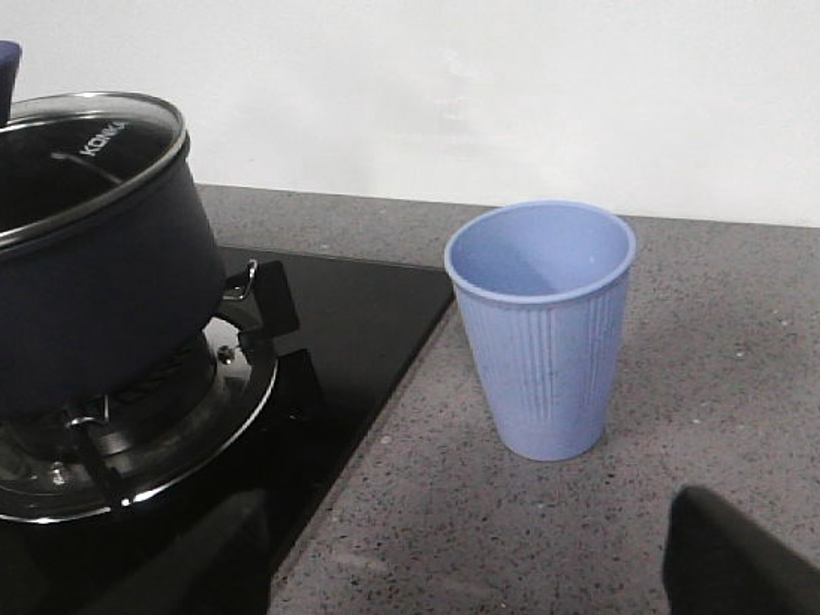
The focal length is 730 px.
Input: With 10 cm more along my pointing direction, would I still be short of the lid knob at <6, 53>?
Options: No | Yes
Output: Yes
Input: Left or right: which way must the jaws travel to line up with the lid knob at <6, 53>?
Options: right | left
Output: left
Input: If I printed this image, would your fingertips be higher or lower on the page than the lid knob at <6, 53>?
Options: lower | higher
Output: lower
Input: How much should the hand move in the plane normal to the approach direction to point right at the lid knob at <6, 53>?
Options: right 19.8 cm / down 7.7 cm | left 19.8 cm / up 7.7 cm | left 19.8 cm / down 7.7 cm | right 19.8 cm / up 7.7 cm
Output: left 19.8 cm / up 7.7 cm
